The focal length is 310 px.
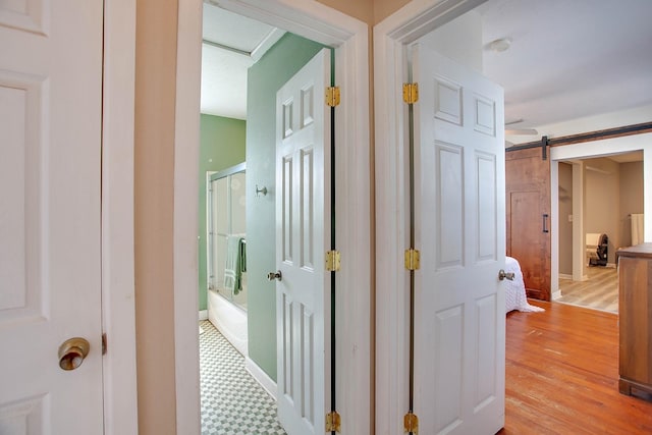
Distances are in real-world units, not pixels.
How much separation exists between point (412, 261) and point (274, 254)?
1072mm

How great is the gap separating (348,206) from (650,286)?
87.2 inches

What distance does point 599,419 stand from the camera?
6.33ft

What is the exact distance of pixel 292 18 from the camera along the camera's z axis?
1175mm

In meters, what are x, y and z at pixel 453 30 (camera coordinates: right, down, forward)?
(0.72, -1.06, 1.76)

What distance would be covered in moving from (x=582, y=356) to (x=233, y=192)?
376 centimetres

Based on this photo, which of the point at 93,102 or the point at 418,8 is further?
the point at 418,8

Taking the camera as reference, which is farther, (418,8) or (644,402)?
(644,402)

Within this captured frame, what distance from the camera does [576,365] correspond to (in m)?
2.60

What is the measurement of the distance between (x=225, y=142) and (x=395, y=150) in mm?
3290

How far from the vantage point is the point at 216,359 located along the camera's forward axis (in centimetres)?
277

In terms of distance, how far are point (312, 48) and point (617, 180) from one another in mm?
8671

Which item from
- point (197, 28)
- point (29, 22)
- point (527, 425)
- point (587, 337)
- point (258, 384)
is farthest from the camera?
point (587, 337)

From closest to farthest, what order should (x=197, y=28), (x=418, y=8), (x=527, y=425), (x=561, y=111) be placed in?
(x=197, y=28) < (x=418, y=8) < (x=527, y=425) < (x=561, y=111)

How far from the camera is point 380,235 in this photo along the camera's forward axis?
134 centimetres

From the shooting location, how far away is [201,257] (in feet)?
12.7

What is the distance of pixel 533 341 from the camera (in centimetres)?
308

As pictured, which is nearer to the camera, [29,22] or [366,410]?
[29,22]

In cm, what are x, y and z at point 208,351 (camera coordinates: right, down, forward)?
(-110, 126, 291)

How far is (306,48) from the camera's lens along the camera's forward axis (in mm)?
1811

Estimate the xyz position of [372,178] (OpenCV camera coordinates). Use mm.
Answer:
(201, -168, 1354)

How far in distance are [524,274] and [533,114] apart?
2315 millimetres

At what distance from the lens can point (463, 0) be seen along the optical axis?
1045 millimetres
